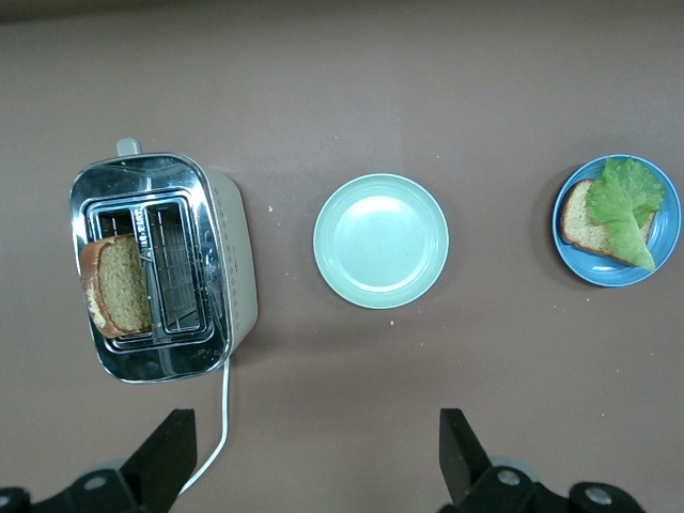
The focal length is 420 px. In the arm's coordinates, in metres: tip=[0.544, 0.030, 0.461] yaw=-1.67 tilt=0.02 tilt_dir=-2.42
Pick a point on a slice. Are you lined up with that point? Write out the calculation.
Slice: pixel (112, 282)
Going straight down, the gripper lands at: (334, 272)
Error right in the image ≈ -0.222 m
Error up in the image ≈ 0.020 m (measured in the arm's xy plane; from this camera angle, the point appears below the landing spot)
Image right, in the arm's axes = (cos(yaw), sin(yaw)) = (cos(-1.67), sin(-1.67)) = (-0.099, -0.995)
Image up, in the arm's axes = (-sin(yaw), cos(yaw)) = (0.995, -0.099)
Move = error right × image right + error up × image up = -0.222 × (-0.099, -0.995) + 0.020 × (0.995, -0.099) = (0.042, 0.219) m
Target = tip + move = (0.544, 0.030) + (0.042, 0.219) = (0.586, 0.249) m
Distance to move = √(0.042² + 0.219²) = 0.223 m
Lined up (within 0.02 m)? 0.223 ≥ 0.02, so no
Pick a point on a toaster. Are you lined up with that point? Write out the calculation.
Toaster: pixel (182, 208)
Going straight down, the gripper lands at: (334, 272)
Error right in the image ≈ -0.156 m
Error up in the image ≈ 0.093 m
Image right, in the arm's axes = (cos(yaw), sin(yaw)) = (cos(-1.67), sin(-1.67)) = (-0.099, -0.995)
Image up, in the arm's axes = (-sin(yaw), cos(yaw)) = (0.995, -0.099)
Move = error right × image right + error up × image up = -0.156 × (-0.099, -0.995) + 0.093 × (0.995, -0.099) = (0.108, 0.146) m
Target = tip + move = (0.544, 0.030) + (0.108, 0.146) = (0.652, 0.176) m
Distance to move = √(0.108² + 0.146²) = 0.182 m
Lined up (within 0.02 m)? 0.182 ≥ 0.02, so no
